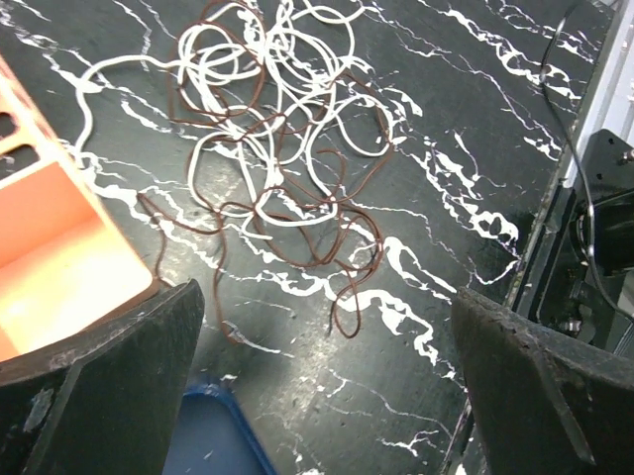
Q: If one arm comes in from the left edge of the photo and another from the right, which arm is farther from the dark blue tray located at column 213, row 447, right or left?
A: Right
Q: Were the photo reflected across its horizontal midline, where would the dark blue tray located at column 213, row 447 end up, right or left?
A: Left
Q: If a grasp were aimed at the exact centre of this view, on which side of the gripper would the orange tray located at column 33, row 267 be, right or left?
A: Left
